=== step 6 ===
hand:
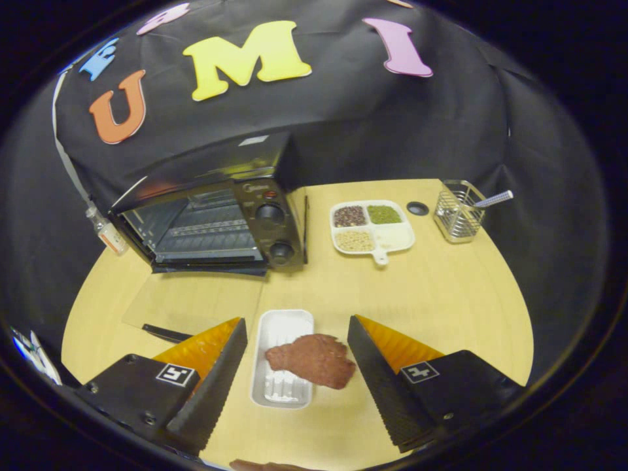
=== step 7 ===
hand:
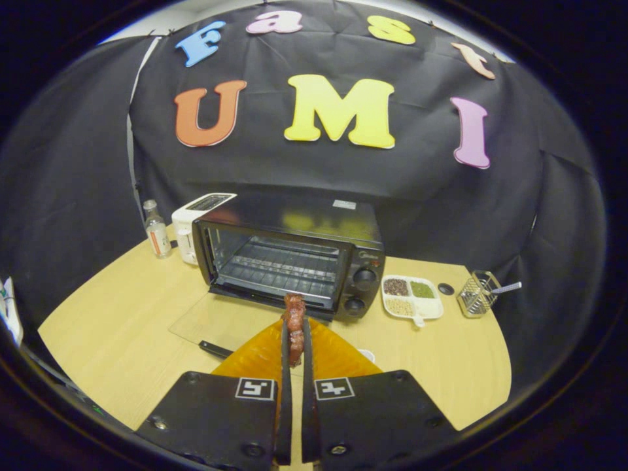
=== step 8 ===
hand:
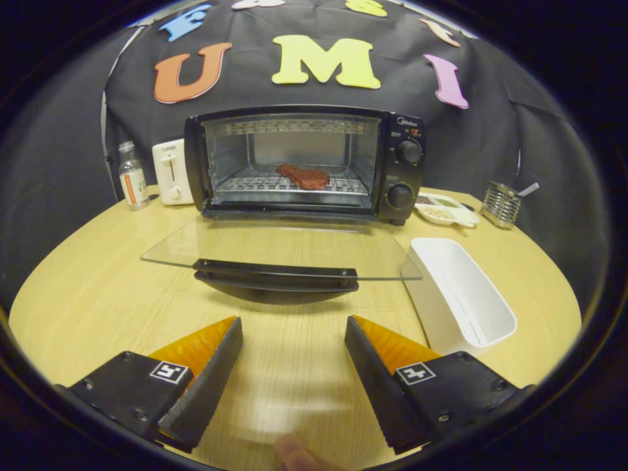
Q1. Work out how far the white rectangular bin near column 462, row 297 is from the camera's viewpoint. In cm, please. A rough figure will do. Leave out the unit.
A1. 18

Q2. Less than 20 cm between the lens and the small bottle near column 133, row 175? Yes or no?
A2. No.

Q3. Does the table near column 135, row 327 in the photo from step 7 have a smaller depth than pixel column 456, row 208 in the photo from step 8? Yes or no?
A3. Yes.

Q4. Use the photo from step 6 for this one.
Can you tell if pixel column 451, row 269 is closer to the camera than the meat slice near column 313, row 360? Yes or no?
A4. No.

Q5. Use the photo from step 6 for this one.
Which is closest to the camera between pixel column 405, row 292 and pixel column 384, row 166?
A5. pixel column 405, row 292

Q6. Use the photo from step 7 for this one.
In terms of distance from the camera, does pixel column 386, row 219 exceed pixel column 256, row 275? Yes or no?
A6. Yes.

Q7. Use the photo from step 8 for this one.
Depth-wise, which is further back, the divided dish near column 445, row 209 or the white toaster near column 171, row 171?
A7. divided dish

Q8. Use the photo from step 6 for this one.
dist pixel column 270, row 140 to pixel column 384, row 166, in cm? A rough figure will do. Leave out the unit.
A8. 42

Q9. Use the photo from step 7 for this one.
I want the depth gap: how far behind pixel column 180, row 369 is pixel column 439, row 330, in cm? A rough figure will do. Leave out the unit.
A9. 13

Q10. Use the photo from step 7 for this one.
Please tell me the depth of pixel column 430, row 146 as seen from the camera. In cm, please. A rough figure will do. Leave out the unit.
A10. 55

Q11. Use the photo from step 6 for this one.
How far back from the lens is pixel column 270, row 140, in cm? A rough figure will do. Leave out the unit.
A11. 36

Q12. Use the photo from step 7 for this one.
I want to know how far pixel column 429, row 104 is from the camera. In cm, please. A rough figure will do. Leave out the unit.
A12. 49

